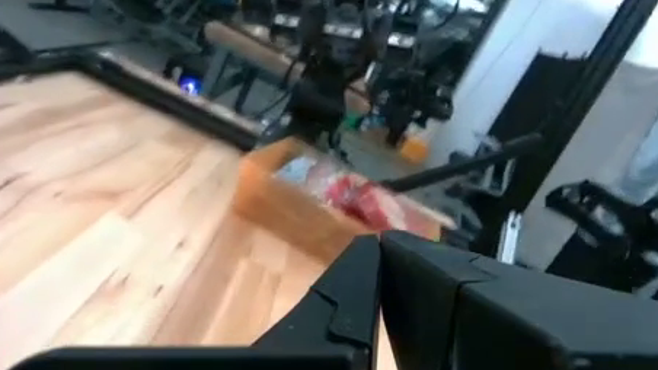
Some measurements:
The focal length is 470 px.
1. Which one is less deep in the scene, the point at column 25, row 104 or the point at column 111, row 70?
point at column 25, row 104
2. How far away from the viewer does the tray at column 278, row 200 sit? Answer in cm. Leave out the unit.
56.3
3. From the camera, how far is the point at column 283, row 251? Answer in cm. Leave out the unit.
55.3
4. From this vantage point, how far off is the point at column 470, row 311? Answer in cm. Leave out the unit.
6.2
